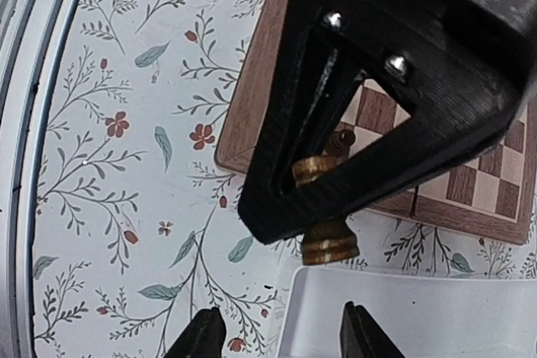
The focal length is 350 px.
How far in front of the tool tip does the chessboard located at (482, 198) sit along the tool axis, ignoring sideways offset? Round it. -> Around 14 centimetres.
My fingers need to get to the white tray located at (467, 333). Left or right, up or down, forward or back, by how much each? Round it. -> Right: 18 centimetres; down: 18 centimetres; forward: 9 centimetres.
How far should the hand move laterally to line up with the chessboard located at (482, 198)? Round it. -> Right: 17 centimetres.
